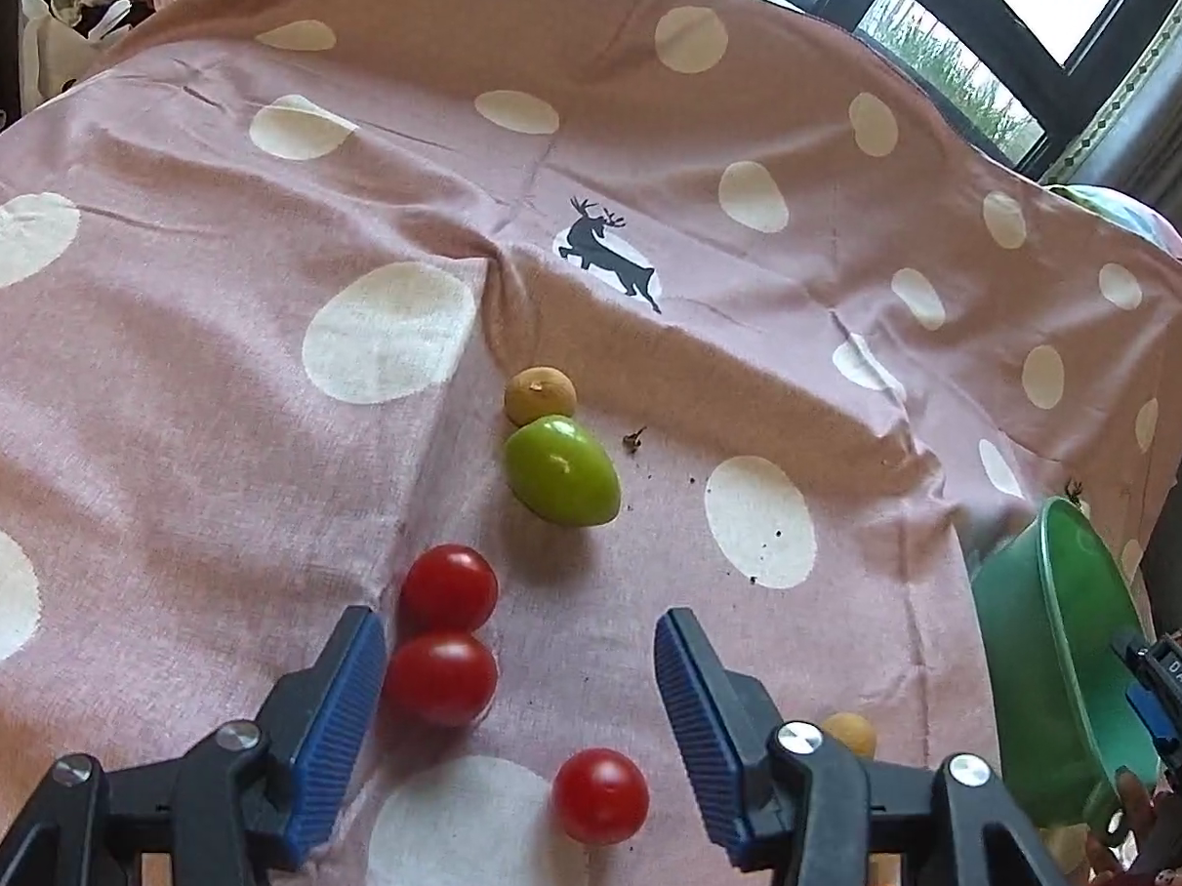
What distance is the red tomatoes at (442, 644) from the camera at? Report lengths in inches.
6.1

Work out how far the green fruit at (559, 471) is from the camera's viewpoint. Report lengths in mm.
201

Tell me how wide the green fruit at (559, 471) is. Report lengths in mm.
35

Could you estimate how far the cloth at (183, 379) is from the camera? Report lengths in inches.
7.4

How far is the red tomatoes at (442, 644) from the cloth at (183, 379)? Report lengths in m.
0.131

